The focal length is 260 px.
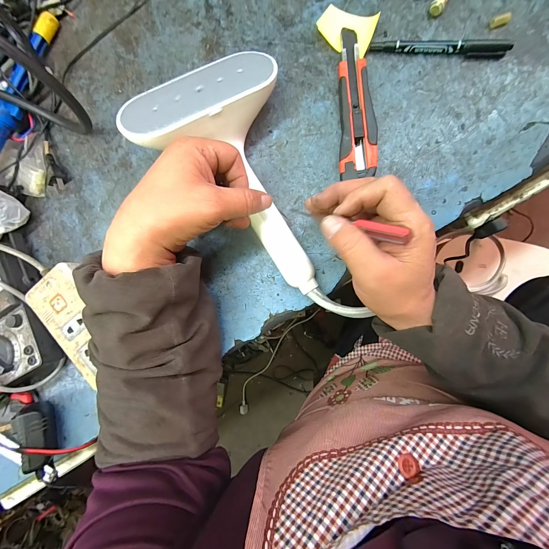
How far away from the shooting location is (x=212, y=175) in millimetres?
231

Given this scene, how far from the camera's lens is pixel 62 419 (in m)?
0.348

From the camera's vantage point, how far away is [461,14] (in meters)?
0.282

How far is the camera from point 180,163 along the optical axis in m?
0.211

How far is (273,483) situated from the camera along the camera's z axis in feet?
0.744

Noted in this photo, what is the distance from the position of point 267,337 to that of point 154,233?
922mm

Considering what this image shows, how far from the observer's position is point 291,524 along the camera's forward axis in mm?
186

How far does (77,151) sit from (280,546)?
48.0cm

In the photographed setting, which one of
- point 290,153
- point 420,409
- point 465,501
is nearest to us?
point 465,501

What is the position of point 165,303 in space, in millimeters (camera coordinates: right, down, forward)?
(-89, 23, 216)

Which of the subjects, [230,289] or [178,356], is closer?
[178,356]

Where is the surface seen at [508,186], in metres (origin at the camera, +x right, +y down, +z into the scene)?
(0.238, -0.089, 0.268)

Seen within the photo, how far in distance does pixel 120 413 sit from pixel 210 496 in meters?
0.112

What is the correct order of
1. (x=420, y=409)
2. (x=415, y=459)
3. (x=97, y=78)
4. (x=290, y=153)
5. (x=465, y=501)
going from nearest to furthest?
1. (x=465, y=501)
2. (x=415, y=459)
3. (x=420, y=409)
4. (x=290, y=153)
5. (x=97, y=78)

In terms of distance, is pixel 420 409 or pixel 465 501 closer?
pixel 465 501

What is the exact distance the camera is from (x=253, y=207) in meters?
0.242

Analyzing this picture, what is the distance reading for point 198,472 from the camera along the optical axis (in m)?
0.247

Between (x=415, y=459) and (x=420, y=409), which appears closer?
(x=415, y=459)

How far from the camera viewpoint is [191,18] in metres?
0.337

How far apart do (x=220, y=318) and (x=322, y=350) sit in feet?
2.746

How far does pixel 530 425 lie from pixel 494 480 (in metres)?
0.113

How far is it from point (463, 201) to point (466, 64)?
0.482 ft

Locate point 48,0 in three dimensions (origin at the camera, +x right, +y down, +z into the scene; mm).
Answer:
(-307, -372, 359)
